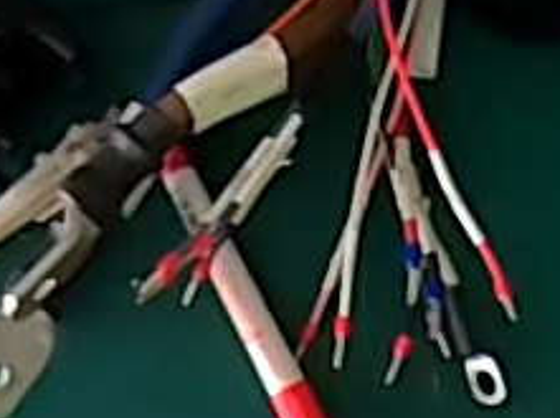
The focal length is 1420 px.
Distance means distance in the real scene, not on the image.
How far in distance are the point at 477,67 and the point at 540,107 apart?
0.024 metres

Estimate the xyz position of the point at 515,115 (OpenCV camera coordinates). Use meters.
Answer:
(0.075, -0.030, 0.447)

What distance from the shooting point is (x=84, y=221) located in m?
0.397

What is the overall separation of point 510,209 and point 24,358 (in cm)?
15.5

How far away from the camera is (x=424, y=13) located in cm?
44.0

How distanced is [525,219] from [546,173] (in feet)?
0.053

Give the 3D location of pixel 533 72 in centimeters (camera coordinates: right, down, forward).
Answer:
(8.1, -4.4, 44.8)

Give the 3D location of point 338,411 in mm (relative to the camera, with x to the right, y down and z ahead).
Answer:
(18, 61, 425)

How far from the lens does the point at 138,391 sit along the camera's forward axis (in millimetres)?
433

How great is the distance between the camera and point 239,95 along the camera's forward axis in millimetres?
404

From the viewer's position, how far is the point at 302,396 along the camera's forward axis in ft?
1.375

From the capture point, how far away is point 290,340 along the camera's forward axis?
1.412ft

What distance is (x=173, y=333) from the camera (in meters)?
0.434

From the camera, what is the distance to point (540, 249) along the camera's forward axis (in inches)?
17.32

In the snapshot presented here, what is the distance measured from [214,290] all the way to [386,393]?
0.200 feet

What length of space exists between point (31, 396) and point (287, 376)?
0.078 metres

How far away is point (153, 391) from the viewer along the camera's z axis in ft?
1.416
